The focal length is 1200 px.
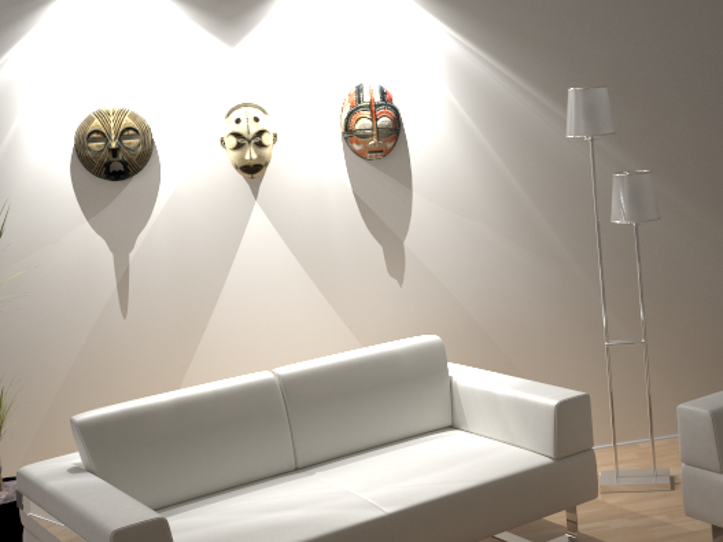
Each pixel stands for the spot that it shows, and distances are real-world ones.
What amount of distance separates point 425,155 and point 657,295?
127 cm

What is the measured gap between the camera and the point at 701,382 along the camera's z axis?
558 cm

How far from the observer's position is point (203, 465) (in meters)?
4.22

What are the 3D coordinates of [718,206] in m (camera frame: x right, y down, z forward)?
(1.66, -0.30, 5.48)

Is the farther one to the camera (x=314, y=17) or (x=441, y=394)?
(x=314, y=17)

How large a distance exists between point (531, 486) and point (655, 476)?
1.02m

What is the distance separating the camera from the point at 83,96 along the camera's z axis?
510cm

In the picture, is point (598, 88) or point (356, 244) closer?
point (598, 88)

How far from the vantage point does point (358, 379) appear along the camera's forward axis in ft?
15.0

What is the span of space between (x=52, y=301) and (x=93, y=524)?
1.85m

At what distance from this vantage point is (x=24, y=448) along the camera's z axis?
5269mm

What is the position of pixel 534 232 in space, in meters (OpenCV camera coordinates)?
(0.78, -0.17, 5.39)

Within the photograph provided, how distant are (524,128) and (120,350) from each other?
2.00 meters

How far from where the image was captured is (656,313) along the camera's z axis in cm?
551

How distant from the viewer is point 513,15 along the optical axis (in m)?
5.26

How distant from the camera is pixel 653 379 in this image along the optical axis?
555cm

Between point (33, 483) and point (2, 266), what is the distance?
1419mm

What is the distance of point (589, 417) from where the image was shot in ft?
14.1

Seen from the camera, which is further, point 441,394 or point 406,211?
point 406,211

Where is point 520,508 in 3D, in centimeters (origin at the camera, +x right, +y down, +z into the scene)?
(55, 81, 416)

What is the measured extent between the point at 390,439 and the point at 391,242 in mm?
1055
